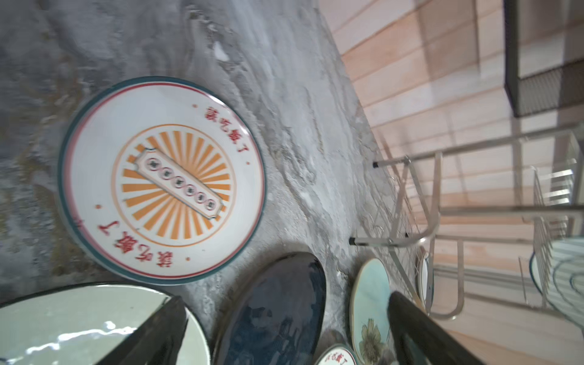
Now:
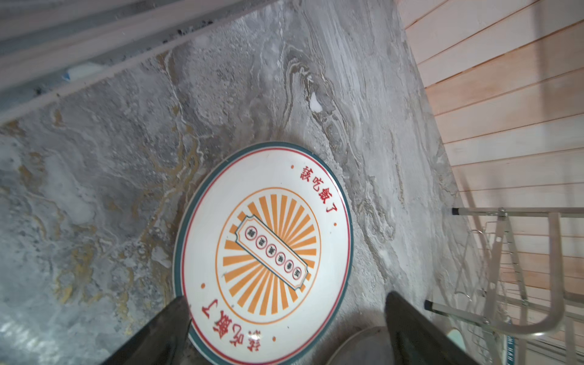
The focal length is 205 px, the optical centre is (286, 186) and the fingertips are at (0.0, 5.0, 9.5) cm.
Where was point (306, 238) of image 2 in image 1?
[218, 174]
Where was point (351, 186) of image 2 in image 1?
[267, 133]
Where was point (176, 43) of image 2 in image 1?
out of view
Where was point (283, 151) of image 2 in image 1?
[180, 88]
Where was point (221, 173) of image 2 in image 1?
[106, 100]
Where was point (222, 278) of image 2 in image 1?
[122, 203]
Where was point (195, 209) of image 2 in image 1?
[77, 132]
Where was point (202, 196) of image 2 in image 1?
[85, 119]
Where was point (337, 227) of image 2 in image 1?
[250, 166]
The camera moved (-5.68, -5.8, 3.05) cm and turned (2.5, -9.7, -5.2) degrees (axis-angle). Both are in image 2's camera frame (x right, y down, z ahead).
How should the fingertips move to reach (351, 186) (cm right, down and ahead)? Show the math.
Same point in image 1: (267, 133)
Lens distortion: small
Corrected for the turn = (267, 133) rotated by (-2.5, 9.7, 5.2) degrees = (306, 143)
Parallax in x = 306 - 351 = -45 px
Pixels from centre = 306 - 286 = 20 px
Depth = (focal length * move right - pixels from centre * move ahead) / parallax = (205 * (-5.68) - 20 * 3.05) / (-45) = (-1164.4 - 61) / (-45) = -1225.4 / (-45) = 27.2 cm
Right of the camera = (x - centre x) * depth / focal length = (351 - 286) * 27.2 / 205 = 8.6 cm
Down from the camera = (y - centre y) * depth / focal length = (186 - 186) * 27.2 / 205 = 0.0 cm
From the fingertips = (right, down, depth) - fingertips = (8.6, 0.0, 27.2) - (0.0, 5.0, 9.5) = (8.6, -5.0, 17.7) cm
Between the fingers? no
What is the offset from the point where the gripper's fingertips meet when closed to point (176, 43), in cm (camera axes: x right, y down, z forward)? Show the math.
Same point in image 1: out of view, so can't triangulate
Estimated depth ≈ 15.5 cm
Right of the camera ≈ -8.4 cm
Down from the camera ≈ -10.1 cm
From the fingertips = (right, down, depth) - fingertips = (-8.4, -10.1, 15.5) - (0.0, 5.0, 9.5) = (-8.4, -15.1, 6.0) cm
Between the fingers? no
